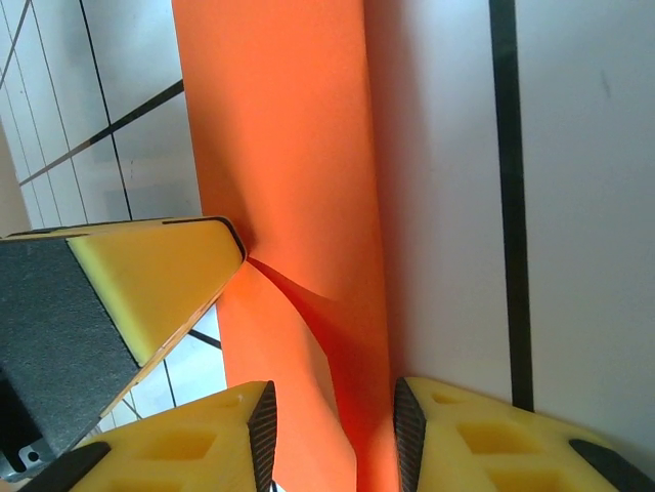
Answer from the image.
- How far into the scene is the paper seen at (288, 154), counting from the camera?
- about 10.4 cm
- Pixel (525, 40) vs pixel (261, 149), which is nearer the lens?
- pixel (525, 40)
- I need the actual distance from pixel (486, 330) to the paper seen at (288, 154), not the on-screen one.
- about 6.3 cm
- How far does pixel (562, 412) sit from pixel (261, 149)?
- about 9.2 cm
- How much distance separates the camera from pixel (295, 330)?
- about 12.0 cm
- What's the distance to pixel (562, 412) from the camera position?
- about 7.0 cm
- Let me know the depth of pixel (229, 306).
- about 14.8 cm
